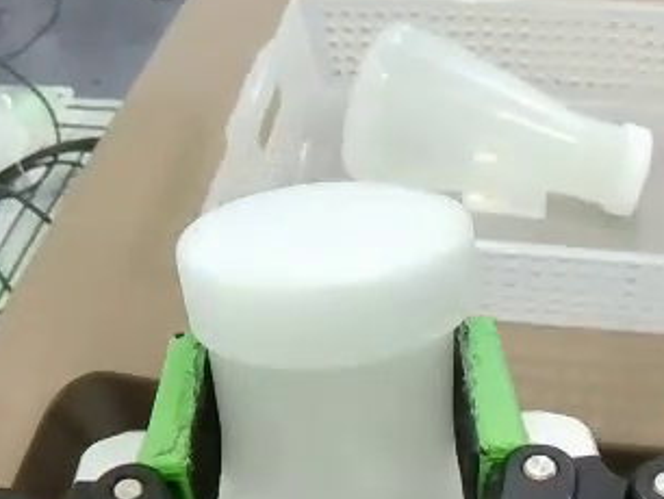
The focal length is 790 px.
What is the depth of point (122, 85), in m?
2.05
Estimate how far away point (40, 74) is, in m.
2.14
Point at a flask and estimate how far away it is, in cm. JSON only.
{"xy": [487, 146], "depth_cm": 42.5}
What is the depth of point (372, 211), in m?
0.15
